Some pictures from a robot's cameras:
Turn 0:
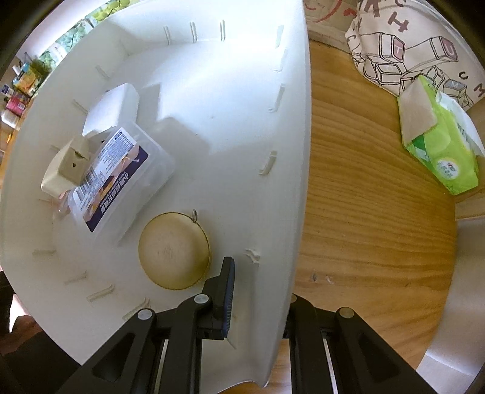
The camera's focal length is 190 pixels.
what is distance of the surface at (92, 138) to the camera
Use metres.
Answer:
Approx. 0.121 metres
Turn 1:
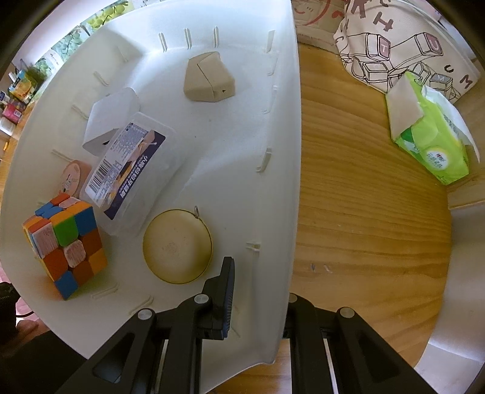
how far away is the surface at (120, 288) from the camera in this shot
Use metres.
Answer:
Approx. 0.124 metres
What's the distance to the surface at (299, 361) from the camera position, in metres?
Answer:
Approx. 0.047 metres
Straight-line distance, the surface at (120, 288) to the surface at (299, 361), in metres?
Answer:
Approx. 0.148 metres
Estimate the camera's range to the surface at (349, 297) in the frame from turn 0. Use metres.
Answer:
Approx. 0.142 metres
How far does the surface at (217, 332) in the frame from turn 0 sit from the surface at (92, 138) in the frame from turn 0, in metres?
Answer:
Approx. 0.187 metres
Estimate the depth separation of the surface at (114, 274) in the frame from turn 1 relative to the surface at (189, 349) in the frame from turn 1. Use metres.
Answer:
Approx. 0.071 metres
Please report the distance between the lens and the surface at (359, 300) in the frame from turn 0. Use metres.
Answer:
Approx. 0.142 metres
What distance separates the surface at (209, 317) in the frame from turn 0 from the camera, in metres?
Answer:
Approx. 0.077 metres
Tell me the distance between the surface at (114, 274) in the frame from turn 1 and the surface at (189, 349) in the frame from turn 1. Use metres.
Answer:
Approx. 0.116 metres
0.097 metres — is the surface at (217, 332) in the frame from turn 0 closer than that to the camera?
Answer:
Yep
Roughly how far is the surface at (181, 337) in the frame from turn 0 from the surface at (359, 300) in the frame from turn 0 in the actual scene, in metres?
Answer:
Approx. 0.162 metres
